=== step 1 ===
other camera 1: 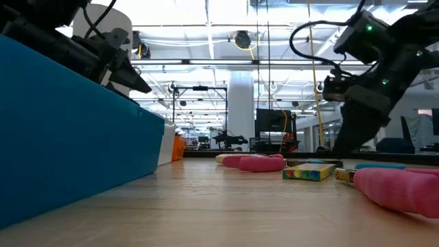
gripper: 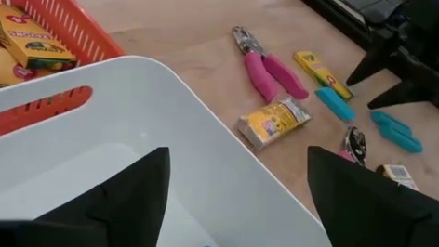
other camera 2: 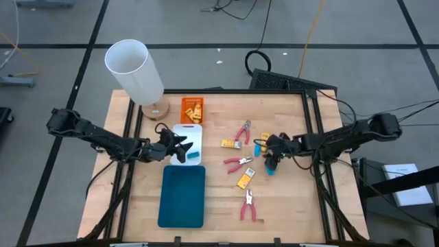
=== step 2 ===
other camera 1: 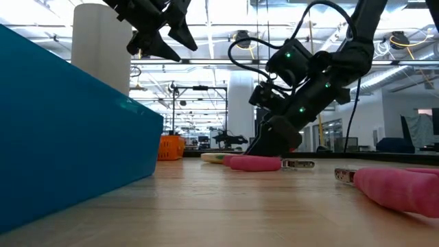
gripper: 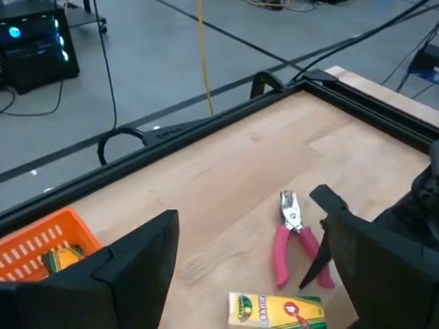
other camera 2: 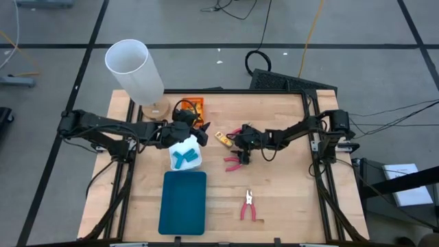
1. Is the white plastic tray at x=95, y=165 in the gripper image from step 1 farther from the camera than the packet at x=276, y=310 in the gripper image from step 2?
Nope
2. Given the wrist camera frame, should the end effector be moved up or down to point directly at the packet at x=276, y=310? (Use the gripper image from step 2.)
down
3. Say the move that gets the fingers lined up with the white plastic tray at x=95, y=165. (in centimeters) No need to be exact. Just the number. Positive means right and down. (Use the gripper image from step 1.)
[-9, 6]
